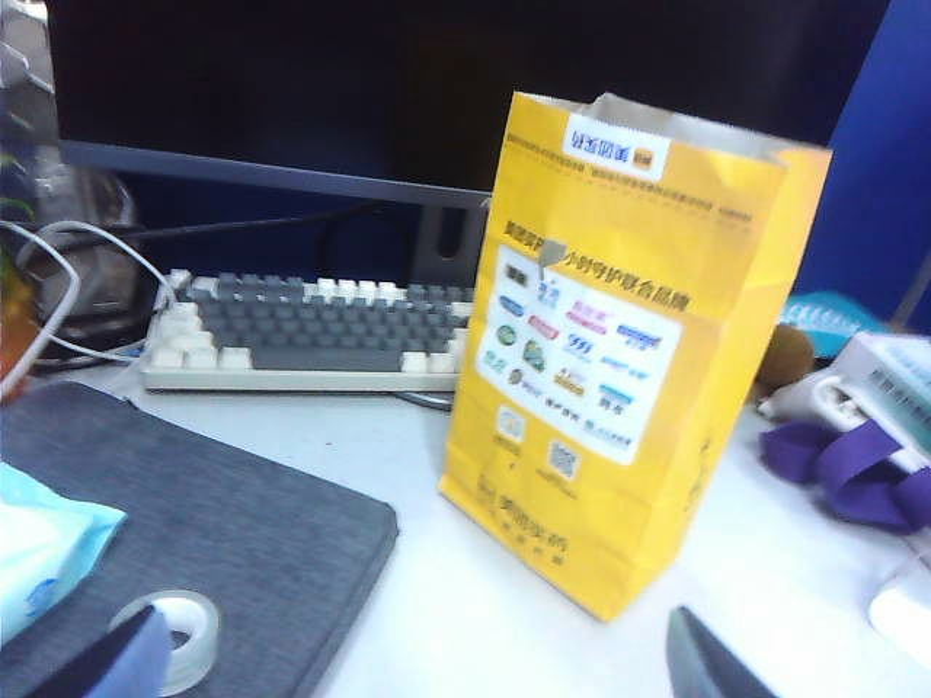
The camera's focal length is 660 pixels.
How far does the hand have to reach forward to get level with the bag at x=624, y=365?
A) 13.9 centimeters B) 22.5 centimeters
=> B
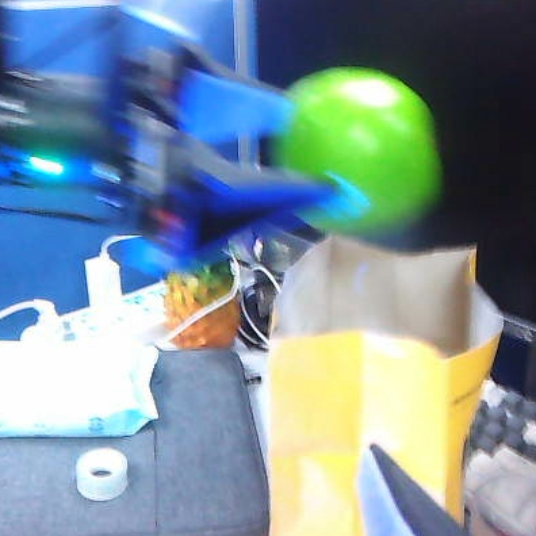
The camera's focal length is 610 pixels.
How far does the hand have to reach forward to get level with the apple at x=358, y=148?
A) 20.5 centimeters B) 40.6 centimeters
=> A
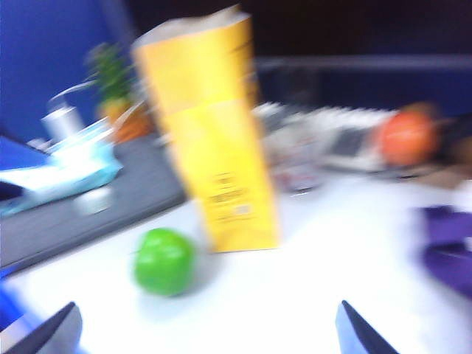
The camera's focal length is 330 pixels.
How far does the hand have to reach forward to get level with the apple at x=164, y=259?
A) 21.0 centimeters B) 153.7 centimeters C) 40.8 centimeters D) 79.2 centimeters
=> A
